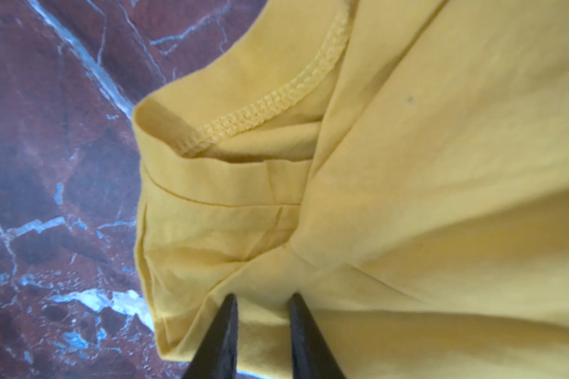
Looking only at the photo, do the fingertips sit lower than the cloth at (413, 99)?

Yes.

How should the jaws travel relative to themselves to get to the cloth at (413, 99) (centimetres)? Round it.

Right by 5cm, up by 7cm and forward by 1cm.

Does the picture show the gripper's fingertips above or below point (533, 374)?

Above.

